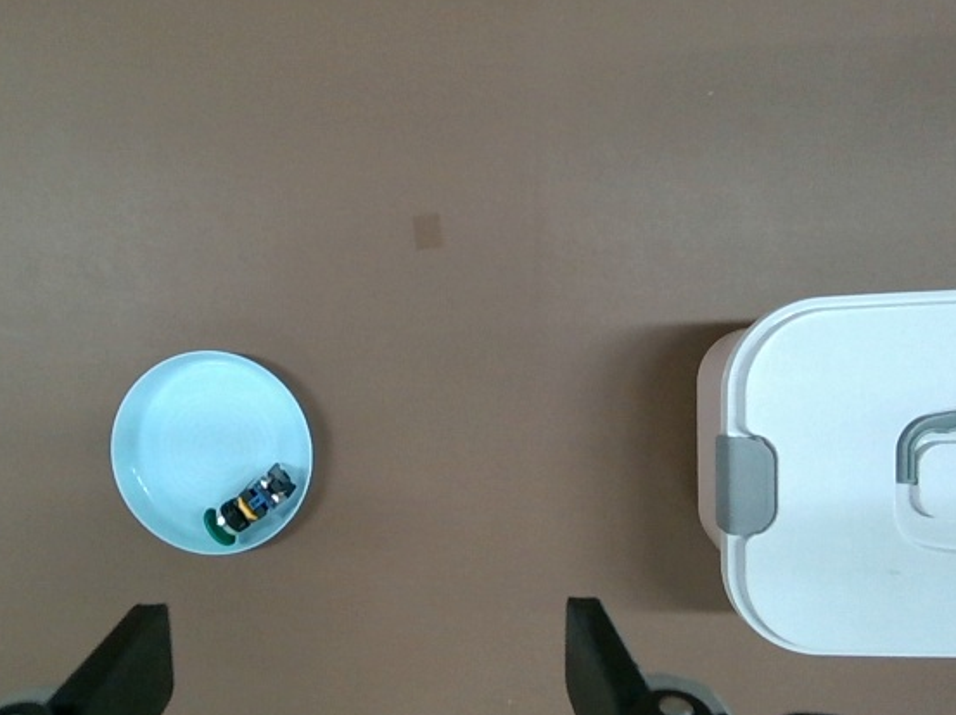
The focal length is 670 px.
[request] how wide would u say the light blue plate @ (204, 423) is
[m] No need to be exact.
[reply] 0.18
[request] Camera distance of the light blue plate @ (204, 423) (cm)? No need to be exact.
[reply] 61
